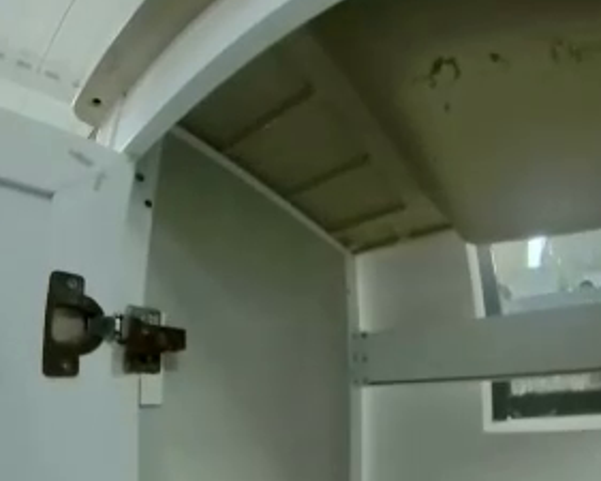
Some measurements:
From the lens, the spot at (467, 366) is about 408 millimetres away.
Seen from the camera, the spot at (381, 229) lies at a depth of 540 millimetres.
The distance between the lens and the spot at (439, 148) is 239 millimetres.
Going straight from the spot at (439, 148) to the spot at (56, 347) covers 280 millimetres.
